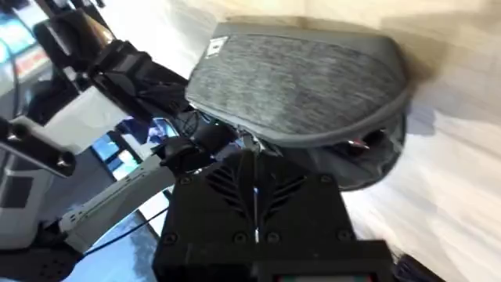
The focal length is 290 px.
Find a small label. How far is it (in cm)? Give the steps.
Position in the image: (216, 43)
Opposite edges: (207, 58), (220, 37)
Apparent size = √((220 − 207)² + (58 − 37)²) = 25 px
True size ≈ 2.4 cm
Distance from the camera = focal length × true size ÷ apparent size = 290 × 2.4 ÷ 25 = 27.8 cm
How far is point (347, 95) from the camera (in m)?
0.177
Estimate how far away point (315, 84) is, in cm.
19.0
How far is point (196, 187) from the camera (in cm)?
14.0
